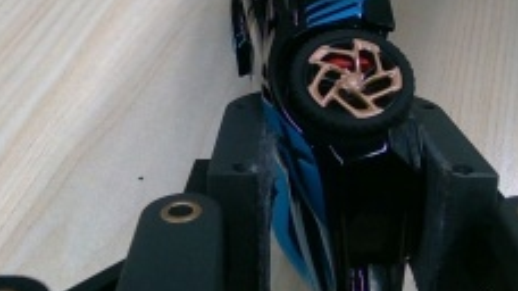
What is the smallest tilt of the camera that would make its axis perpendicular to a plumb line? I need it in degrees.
Approximately 60°.
